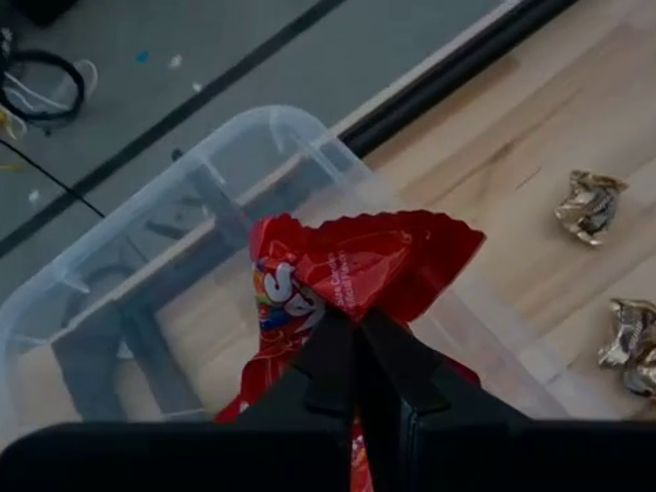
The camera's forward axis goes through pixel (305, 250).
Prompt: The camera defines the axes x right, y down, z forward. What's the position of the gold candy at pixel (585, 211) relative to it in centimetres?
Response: (17.8, -2.5, 27.9)

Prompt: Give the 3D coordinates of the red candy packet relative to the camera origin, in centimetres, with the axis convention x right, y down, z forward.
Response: (1.5, 0.3, 10.5)

